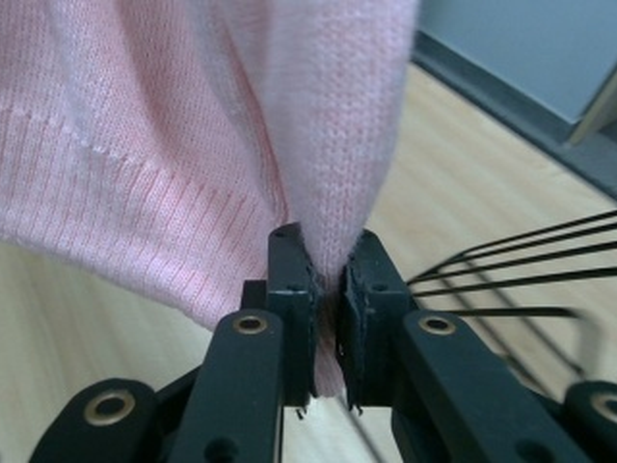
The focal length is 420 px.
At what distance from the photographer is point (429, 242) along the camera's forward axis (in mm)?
370

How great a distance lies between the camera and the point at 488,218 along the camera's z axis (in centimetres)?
39.0

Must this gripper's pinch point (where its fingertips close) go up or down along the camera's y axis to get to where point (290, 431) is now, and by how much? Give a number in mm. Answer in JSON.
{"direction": "down", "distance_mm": 123}

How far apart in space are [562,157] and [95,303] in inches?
55.91

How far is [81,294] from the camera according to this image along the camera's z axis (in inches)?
12.55

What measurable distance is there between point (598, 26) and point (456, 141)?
3.419 ft

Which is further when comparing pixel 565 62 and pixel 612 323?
pixel 565 62

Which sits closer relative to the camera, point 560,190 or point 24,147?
point 24,147

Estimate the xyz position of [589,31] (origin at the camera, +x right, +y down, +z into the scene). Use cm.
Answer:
(76.3, -54.4, 117.9)

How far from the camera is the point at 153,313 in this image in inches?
12.34

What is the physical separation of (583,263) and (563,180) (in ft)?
0.329

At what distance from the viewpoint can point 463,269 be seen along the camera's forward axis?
13.95 inches

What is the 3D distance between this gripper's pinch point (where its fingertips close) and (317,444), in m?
0.201

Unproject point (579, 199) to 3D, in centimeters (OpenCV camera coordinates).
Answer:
(25.7, -3.0, 41.2)

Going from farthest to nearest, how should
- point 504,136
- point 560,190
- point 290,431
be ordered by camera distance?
point 504,136 > point 560,190 > point 290,431

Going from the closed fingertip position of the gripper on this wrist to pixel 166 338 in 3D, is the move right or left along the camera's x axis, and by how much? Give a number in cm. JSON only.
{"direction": "left", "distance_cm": 10.7}

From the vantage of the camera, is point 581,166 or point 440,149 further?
point 581,166

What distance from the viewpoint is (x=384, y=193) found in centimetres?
40.2

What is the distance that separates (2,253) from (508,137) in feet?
1.644

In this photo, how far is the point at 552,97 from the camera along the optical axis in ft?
4.414

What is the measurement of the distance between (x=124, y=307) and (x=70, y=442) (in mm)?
293

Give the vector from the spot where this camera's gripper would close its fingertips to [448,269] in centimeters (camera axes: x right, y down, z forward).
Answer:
(11.3, 2.5, 24.1)

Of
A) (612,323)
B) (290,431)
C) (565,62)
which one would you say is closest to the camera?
(290,431)

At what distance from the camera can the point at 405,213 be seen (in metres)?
0.389

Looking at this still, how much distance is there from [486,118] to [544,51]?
104.7 cm

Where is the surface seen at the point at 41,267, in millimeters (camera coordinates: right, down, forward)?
(-220, 29, 331)

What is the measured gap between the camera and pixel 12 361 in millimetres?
284
